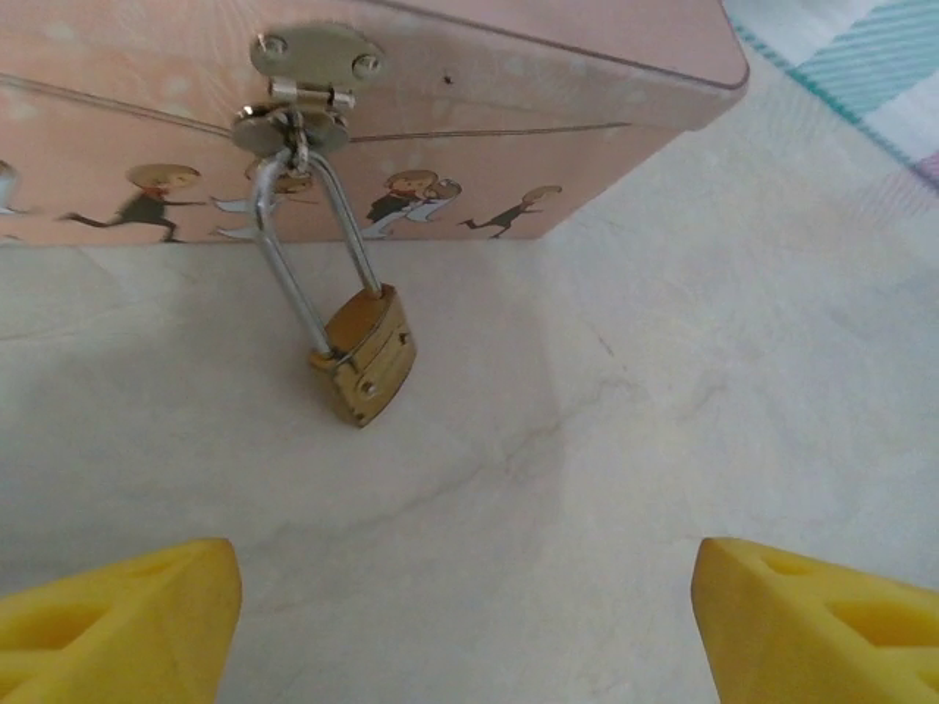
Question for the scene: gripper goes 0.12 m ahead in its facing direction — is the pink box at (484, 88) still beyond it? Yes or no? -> No
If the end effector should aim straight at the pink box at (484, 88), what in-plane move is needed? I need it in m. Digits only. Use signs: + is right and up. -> (0.004, 0.070)
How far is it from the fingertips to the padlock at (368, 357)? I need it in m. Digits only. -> 0.065
